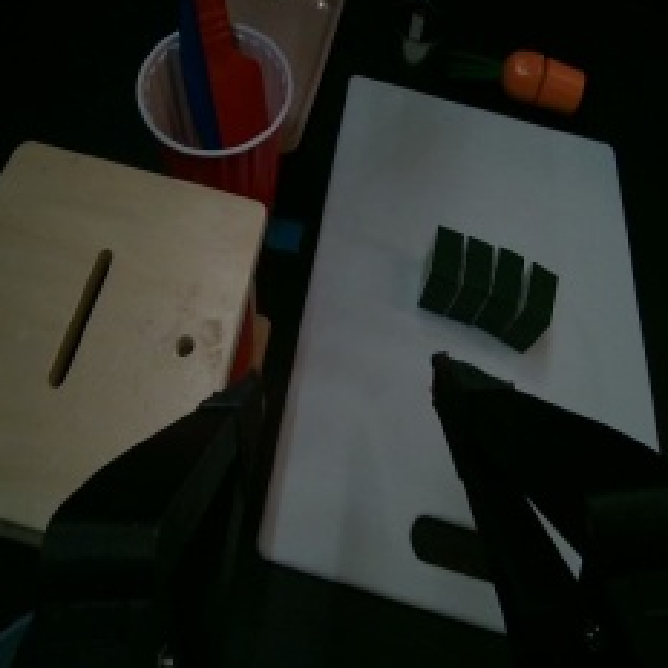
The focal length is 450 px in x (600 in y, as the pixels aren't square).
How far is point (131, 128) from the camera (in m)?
0.38
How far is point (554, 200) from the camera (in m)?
0.40
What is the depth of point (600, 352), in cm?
34.3
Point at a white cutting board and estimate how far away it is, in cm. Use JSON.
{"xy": [361, 456], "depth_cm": 29.8}
